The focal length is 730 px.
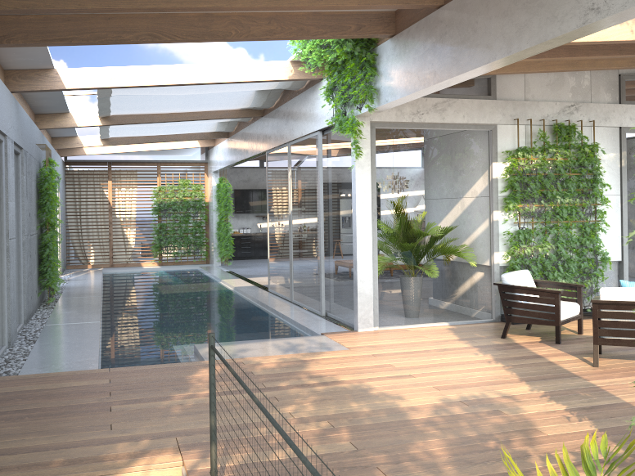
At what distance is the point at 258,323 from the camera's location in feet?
34.7

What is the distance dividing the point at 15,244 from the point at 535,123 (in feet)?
23.7

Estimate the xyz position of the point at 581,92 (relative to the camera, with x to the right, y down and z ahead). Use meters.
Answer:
(3.69, -2.03, 10.02)

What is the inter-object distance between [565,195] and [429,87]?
3.75 m

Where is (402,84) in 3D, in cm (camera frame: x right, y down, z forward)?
(89, -161, 756)

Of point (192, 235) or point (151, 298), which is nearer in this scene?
point (151, 298)

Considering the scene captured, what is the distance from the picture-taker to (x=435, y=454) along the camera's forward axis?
180 inches

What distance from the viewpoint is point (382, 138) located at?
9228mm

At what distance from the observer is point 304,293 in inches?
458

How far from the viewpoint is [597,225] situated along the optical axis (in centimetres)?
997

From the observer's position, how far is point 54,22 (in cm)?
679

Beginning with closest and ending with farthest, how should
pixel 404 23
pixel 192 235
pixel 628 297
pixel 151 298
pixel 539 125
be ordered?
pixel 628 297 < pixel 404 23 < pixel 539 125 < pixel 151 298 < pixel 192 235

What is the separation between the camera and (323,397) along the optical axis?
598 cm

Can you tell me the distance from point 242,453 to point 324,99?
18.8 ft

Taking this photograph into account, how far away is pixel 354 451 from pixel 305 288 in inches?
274

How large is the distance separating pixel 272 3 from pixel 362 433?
11.9ft

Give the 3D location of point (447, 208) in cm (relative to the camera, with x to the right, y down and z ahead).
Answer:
(171, -38, 951)

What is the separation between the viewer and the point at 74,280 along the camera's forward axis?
17.3 meters

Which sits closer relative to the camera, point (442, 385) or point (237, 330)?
point (442, 385)

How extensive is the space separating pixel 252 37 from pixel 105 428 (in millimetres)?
4053

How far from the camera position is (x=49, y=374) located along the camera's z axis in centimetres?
705

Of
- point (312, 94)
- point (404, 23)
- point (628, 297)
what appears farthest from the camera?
point (312, 94)
